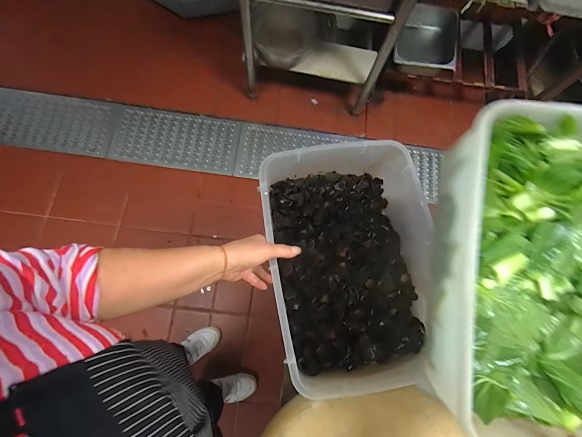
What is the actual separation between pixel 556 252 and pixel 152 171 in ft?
4.52

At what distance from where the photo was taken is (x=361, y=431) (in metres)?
0.42

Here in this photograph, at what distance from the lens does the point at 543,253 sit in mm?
328

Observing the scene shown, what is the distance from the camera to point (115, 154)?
134.6cm

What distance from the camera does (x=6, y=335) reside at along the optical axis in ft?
0.69

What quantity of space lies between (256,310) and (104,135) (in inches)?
40.01

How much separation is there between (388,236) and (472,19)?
61.48 inches

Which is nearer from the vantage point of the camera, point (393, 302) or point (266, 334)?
point (393, 302)

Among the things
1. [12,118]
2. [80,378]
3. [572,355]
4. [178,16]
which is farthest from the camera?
[178,16]

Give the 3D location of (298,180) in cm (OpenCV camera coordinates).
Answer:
(1.5, -7.0, 56.9)

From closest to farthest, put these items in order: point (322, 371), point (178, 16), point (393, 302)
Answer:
point (322, 371) < point (393, 302) < point (178, 16)

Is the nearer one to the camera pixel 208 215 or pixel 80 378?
pixel 80 378

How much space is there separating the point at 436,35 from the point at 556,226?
1.41m

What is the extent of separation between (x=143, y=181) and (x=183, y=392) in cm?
108.3

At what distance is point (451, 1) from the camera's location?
1.04m

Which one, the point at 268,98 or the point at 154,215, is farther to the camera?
the point at 268,98

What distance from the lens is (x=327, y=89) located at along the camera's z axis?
145.0 centimetres

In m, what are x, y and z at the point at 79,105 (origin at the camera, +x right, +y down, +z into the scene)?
(-0.948, -0.504, 1.372)

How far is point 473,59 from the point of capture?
164.6cm

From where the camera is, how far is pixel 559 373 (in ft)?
1.05

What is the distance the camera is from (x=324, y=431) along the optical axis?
1.370 feet

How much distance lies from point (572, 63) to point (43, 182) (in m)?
2.26

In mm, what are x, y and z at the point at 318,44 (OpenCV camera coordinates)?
(110, -703, 1239)
